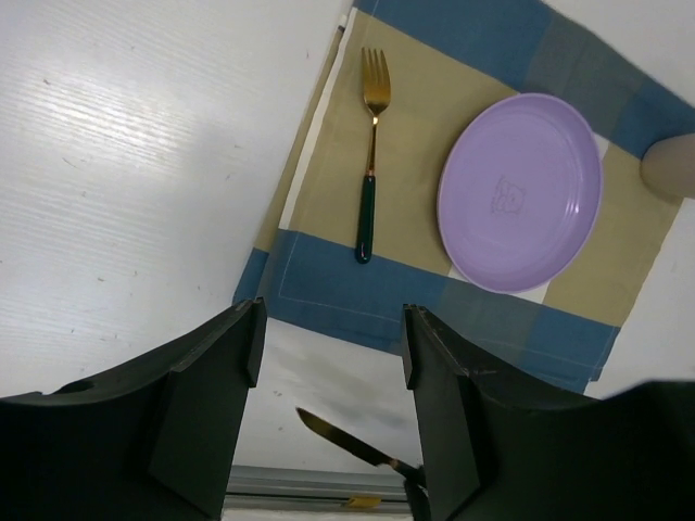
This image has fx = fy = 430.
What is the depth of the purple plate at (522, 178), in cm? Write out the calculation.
True span ≈ 19.9 cm
Opposite edges: (488, 288), (552, 97)
Span in pixels = √((552 - 488)² + (288 - 97)²) = 201 px
Distance from the camera = focal length × true span / span in pixels = 430 × 19.9 / 201 = 42.6 cm
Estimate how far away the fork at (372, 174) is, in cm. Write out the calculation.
True span ≈ 18.4 cm
Opposite edges: (370, 260), (377, 51)
Span in pixels = √((377 - 370)² + (260 - 51)²) = 209 px
Distance from the camera = focal length × true span / span in pixels = 430 × 18.4 / 209 = 37.9 cm
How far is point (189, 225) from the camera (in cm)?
35.5
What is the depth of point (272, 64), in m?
0.344
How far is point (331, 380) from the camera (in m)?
0.434
